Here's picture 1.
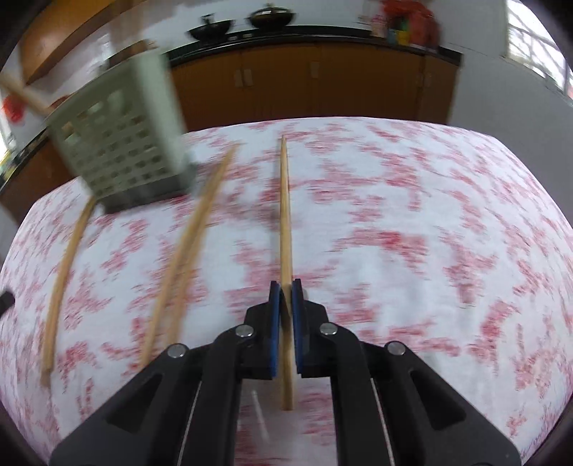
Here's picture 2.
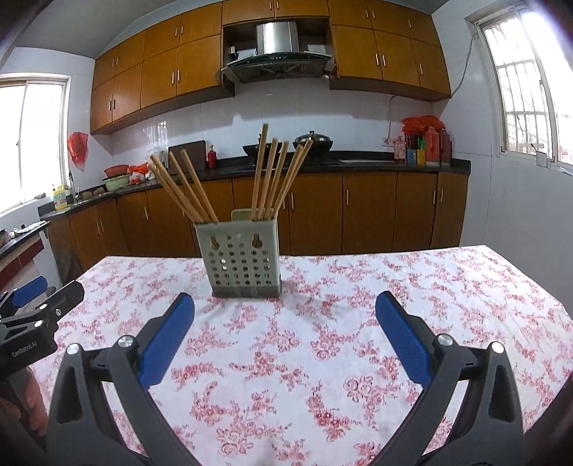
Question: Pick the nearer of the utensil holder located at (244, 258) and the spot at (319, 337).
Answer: spot at (319, 337)

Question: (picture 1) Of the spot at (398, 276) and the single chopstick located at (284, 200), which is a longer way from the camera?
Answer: single chopstick located at (284, 200)

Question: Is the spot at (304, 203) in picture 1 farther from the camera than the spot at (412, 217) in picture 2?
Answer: no

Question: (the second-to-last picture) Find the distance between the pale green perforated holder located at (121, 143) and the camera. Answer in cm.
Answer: 14.0

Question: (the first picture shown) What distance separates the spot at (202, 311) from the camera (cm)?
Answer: 12.4

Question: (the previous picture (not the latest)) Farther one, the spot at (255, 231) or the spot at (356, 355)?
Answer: spot at (255, 231)

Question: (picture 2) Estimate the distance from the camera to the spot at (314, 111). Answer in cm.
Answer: 175.7

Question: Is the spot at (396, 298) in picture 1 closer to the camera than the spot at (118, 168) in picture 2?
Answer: yes

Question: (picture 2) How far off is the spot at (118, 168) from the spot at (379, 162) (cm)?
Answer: 249.2

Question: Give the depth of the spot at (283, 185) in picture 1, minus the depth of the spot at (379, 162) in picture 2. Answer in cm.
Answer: -150.0

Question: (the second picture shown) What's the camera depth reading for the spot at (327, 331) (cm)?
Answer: 28.9

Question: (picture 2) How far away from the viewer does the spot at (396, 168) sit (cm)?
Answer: 137.2

